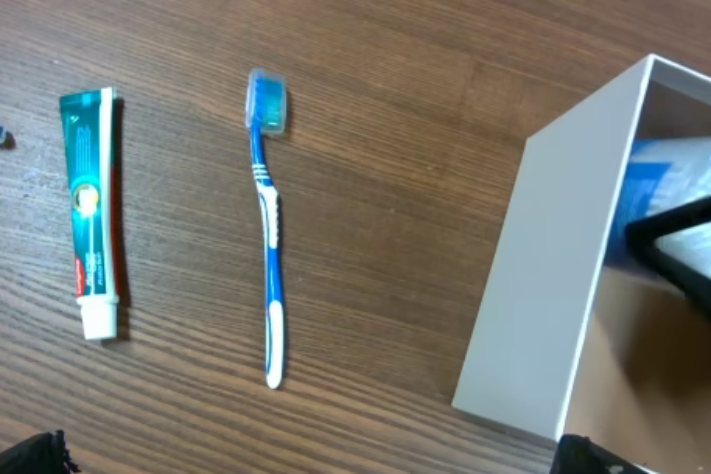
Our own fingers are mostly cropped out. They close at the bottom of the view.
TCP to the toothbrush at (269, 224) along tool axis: 20.6 cm.
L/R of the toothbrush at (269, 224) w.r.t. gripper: Left.
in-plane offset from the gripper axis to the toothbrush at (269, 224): Left 2.3 cm, down 2.7 cm.
